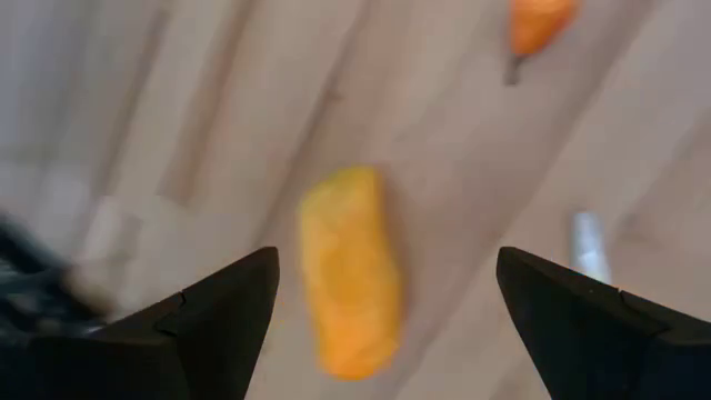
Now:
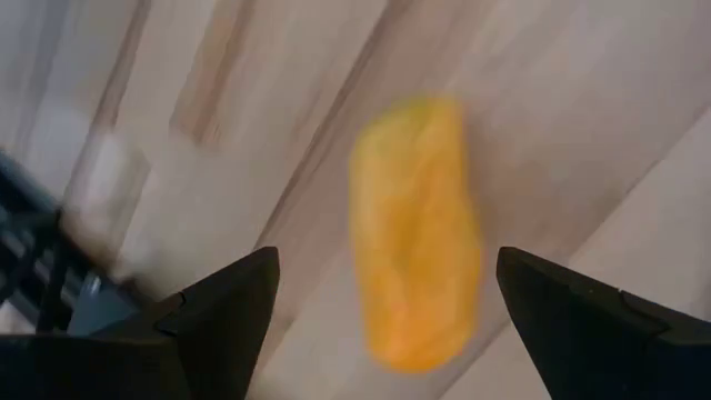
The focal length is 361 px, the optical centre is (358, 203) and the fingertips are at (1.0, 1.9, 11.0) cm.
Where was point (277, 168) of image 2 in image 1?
[245, 224]
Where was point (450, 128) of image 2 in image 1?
[368, 192]
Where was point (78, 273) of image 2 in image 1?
[82, 321]
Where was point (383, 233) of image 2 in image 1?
[321, 276]
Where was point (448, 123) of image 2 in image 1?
[366, 189]
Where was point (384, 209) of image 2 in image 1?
[321, 259]
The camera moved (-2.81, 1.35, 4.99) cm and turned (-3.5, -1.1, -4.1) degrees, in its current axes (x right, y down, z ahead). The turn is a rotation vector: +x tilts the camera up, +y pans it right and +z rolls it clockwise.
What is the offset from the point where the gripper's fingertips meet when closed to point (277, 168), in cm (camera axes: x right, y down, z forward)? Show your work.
In image 1: (245, 224)
Lens distortion: small
Corrected for the turn = (245, 224) rotated by (3.5, 1.1, 4.1) degrees = (252, 194)
Shift in y = 194 - 168 = 26 px
Pixels from centre = 194 - 203 = -9 px
Depth = (focal length × move down - pixels from centre × move ahead) / shift = (361 × 1.35 - (-9) × 4.99) / 26 = (487.35 - (-44.91)) / 26 = 532.26 / 26 = 20.5 cm
Right of the camera = (x - centre x) × depth / focal length = (277 - 358) × 20.5 / 361 = -4.6 cm
Down from the camera = (y - centre y) × depth / focal length = (168 - 203) × 20.5 / 361 = -2.0 cm
From the fingertips = (right, down, depth) - fingertips = (-4.6, -2.0, 20.5) - (1.0, 1.9, 11.0) = (-5.6, -3.9, 9.5) cm
Between the fingers? no
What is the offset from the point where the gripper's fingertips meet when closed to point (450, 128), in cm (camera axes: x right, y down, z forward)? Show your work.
In image 1: (368, 192)
Lens distortion: small
Corrected for the turn = (368, 192) rotated by (3.5, 1.1, 4.1) degrees = (377, 171)
Shift in x = 377 - 450 = -73 px
Pixels from centre = 377 - 358 = 19 px
Depth = (focal length × move right - pixels from centre × move ahead) / shift = (361 × (-2.81) - 19 × 4.99) / (-73) = (-1014.41 - 94.81) / (-73) = -1109.22 / (-73) = 15.2 cm
Right of the camera = (x - centre x) × depth / focal length = (450 - 358) × 15.2 / 361 = 3.9 cm
Down from the camera = (y - centre y) × depth / focal length = (128 - 203) × 15.2 / 361 = -3.2 cm
From the fingertips = (right, down, depth) - fingertips = (3.9, -3.2, 15.2) - (1.0, 1.9, 11.0) = (2.9, -5.1, 4.2) cm
Between the fingers? no
